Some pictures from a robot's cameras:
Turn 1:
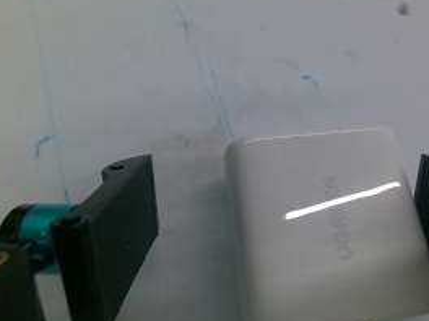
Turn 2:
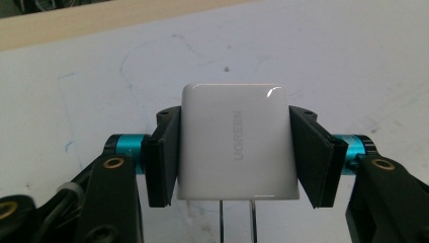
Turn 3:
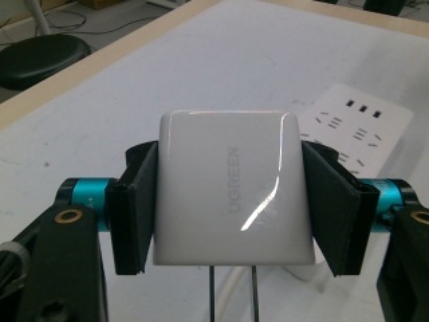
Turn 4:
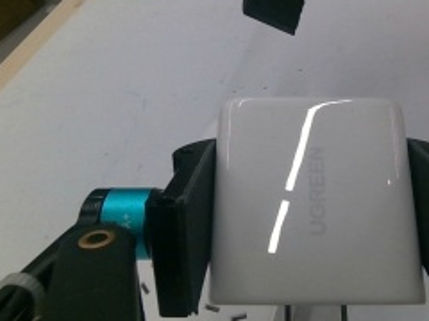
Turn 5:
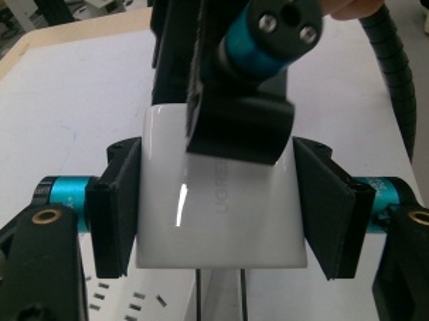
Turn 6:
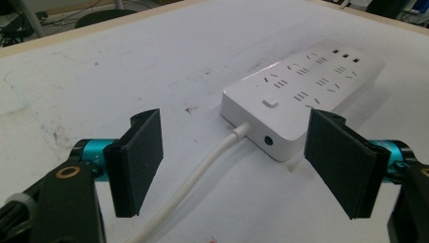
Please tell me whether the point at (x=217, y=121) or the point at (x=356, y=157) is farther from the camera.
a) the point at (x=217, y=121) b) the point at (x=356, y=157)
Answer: a) the point at (x=217, y=121)
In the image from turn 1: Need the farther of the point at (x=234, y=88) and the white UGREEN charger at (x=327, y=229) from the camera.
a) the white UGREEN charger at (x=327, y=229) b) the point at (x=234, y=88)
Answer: b) the point at (x=234, y=88)
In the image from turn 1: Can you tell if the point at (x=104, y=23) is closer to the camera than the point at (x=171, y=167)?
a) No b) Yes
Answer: a) No
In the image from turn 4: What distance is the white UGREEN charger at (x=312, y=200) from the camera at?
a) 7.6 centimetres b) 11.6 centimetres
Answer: a) 7.6 centimetres
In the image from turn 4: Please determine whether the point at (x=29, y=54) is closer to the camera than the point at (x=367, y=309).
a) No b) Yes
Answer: a) No
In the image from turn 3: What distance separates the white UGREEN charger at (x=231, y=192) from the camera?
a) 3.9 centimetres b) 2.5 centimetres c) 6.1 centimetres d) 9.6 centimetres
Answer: d) 9.6 centimetres
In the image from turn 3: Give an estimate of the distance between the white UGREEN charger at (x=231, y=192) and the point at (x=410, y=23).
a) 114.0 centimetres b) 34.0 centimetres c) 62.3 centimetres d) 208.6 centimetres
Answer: c) 62.3 centimetres
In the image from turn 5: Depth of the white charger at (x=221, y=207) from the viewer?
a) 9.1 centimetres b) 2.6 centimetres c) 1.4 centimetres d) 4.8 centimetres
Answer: a) 9.1 centimetres
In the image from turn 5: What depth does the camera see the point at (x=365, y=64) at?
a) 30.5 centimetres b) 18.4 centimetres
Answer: a) 30.5 centimetres
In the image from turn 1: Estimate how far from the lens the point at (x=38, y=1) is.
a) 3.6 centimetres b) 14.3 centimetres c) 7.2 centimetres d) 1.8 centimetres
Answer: b) 14.3 centimetres
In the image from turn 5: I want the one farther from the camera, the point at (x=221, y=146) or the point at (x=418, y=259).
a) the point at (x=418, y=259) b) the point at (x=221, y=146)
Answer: b) the point at (x=221, y=146)
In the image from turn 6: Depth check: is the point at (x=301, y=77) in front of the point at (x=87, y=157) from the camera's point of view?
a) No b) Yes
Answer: a) No
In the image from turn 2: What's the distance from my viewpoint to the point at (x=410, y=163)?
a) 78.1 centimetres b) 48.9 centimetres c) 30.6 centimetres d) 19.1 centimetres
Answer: d) 19.1 centimetres
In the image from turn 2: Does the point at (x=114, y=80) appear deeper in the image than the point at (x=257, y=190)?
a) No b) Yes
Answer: b) Yes
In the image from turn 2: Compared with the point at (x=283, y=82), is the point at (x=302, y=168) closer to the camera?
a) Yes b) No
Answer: a) Yes
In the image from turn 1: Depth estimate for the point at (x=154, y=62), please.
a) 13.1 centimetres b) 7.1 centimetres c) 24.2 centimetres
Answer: a) 13.1 centimetres
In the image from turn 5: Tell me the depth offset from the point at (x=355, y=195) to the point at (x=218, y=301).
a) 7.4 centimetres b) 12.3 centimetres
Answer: b) 12.3 centimetres
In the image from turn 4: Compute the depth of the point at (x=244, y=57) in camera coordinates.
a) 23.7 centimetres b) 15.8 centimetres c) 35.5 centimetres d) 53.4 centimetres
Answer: c) 35.5 centimetres
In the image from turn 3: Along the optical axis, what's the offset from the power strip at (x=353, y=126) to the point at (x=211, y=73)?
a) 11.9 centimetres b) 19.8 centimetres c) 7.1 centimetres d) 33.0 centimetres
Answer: a) 11.9 centimetres
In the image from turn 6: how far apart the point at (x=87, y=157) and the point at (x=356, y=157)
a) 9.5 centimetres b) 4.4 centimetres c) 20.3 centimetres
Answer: a) 9.5 centimetres
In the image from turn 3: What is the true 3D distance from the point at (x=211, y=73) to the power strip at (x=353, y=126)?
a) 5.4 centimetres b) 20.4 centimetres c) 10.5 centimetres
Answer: b) 20.4 centimetres
